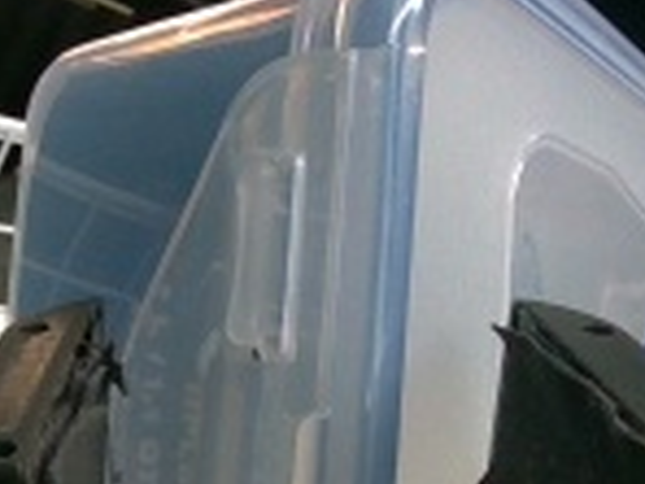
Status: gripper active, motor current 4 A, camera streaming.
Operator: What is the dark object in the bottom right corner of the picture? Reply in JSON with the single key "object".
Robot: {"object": "gripper finger"}
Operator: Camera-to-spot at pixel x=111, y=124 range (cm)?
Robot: About 12.8 cm
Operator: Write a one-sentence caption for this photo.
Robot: A close-up of a translucent plastic container, with a dark gripper finger on each side.
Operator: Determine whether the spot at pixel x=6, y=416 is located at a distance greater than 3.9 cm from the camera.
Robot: Yes
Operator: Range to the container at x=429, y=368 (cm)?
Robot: About 10.5 cm
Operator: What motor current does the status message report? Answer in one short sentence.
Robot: The motor current is 4 A.
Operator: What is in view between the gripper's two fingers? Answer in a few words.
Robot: Part of a see-through plastic container
